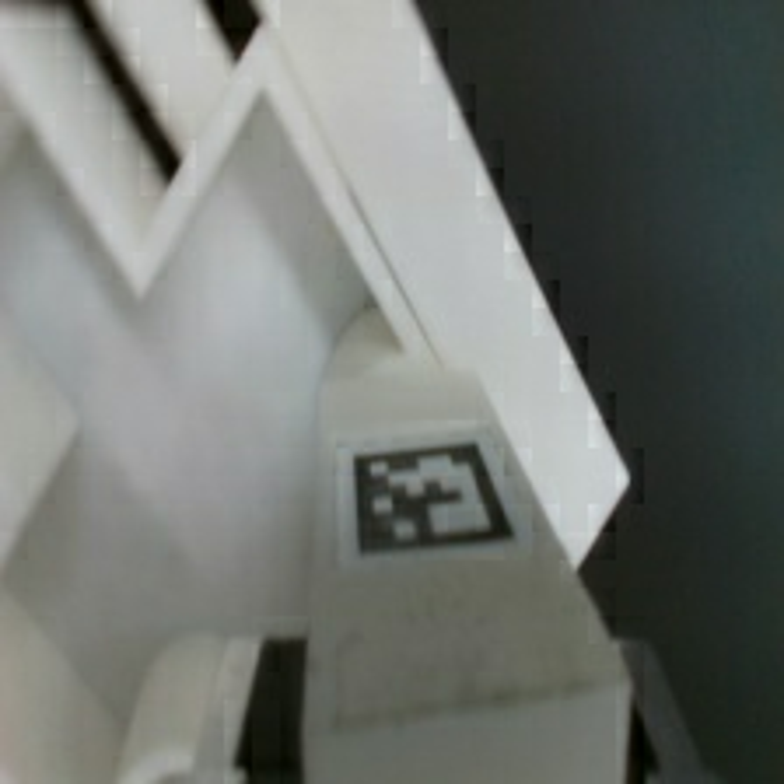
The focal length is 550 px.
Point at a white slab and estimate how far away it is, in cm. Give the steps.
Location: (369, 71)
Edges: (404, 293), (515, 241)
Size in pixels = sqrt((515 - 404)^2 + (293 - 241)^2) = 123 px
Actual size ≈ 2.3 cm
Depth = focal length * actual size / size in pixels = 550 * 2.3 / 123 = 10.3 cm
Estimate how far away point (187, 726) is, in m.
0.126
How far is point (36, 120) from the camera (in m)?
0.096
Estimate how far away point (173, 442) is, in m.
0.135
